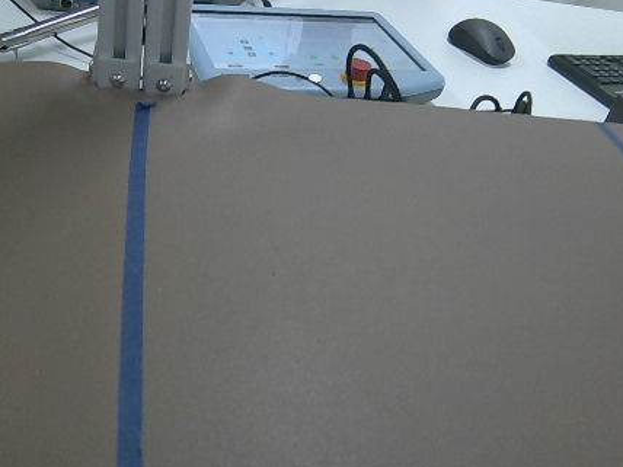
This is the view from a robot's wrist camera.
Question: distance camera the spot at pixel (112, 40)
Round it. Spell it out.
Answer: forty-six centimetres

Question: How far back from the lens is the spot at pixel (51, 386)? Round it. Spell it out.
Answer: twenty-eight centimetres

Question: Give me the range from the camera to the spot at pixel (192, 389). Round it. Spell it out.
Answer: twenty-nine centimetres

Question: Is the gap between the camera and the spot at pixel (483, 10) smaller than 170 centimetres? (Y/N)
Answer: Y

Question: What's the as-the-crow-flies distance from the spot at pixel (112, 40) to the spot at pixel (335, 175)? Round it. Spell it out.
Answer: eighteen centimetres

Question: The spot at pixel (473, 298) is how far from the camera? Round it. Spell it out.
Answer: thirty-eight centimetres

